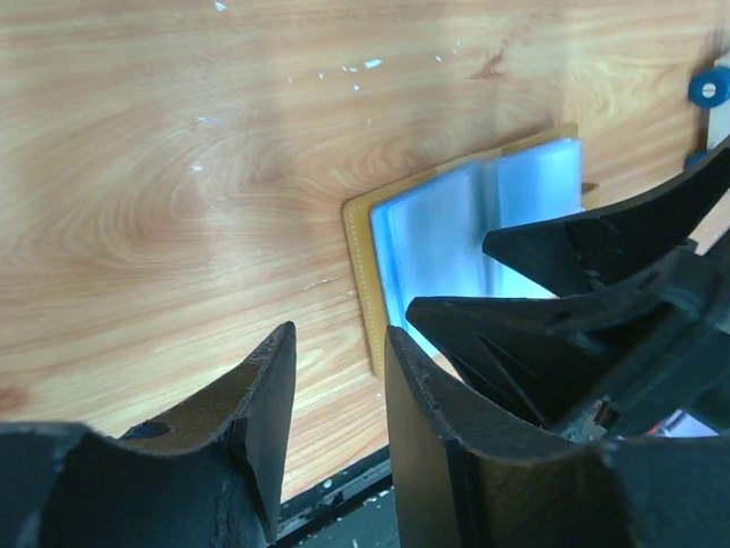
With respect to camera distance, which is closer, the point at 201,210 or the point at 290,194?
the point at 201,210

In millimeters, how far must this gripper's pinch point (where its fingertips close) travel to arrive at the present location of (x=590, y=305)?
82

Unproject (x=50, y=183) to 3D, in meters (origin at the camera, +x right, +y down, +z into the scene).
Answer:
(-0.105, -0.030, 0.160)

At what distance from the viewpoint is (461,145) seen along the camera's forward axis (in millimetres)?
261

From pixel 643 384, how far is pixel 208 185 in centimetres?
16.5

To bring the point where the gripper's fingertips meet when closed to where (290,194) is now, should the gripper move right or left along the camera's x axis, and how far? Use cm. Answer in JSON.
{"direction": "left", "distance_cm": 2.5}

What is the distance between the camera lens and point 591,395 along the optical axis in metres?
0.166

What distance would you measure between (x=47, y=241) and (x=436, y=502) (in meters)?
0.157

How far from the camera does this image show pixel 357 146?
0.736ft

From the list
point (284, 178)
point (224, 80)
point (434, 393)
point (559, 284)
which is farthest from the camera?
point (559, 284)

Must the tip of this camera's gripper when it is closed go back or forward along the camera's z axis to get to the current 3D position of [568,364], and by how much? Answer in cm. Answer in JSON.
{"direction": "forward", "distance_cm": 2.2}

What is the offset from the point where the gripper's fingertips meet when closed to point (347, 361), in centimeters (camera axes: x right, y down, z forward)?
(-0.2, 2.7, 10.9)

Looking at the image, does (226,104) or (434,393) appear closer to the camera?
(434,393)

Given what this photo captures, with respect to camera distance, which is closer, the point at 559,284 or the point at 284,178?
the point at 284,178

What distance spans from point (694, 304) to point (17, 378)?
21.6 centimetres

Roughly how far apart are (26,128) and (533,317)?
18.0 cm

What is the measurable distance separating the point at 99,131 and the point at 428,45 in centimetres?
14.9

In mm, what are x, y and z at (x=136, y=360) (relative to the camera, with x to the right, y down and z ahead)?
(-92, 35, 193)

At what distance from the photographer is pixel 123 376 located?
7.56 inches

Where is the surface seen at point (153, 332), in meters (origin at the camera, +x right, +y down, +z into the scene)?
(-0.085, 0.024, 0.194)

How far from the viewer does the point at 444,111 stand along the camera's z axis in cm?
24.7

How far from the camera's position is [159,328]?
7.68 inches

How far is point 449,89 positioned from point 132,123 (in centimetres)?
15.0

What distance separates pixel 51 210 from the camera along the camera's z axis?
0.162 meters

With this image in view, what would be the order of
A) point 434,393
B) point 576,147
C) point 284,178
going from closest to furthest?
1. point 434,393
2. point 284,178
3. point 576,147

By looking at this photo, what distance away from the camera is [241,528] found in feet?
0.224

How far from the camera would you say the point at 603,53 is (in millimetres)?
306
